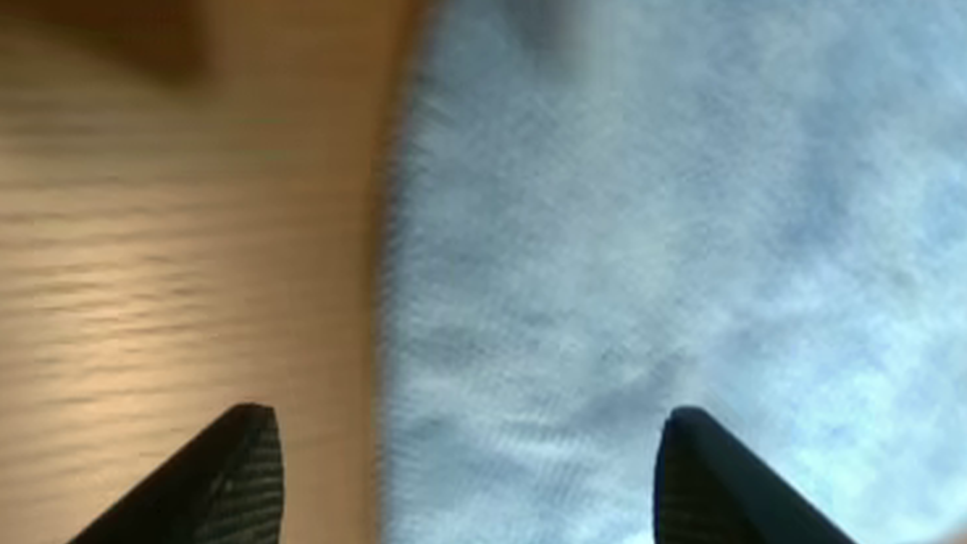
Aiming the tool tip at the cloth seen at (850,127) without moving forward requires 0.08 meters to the right and 0.00 meters up.
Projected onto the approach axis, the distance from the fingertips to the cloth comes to 0.09 meters.
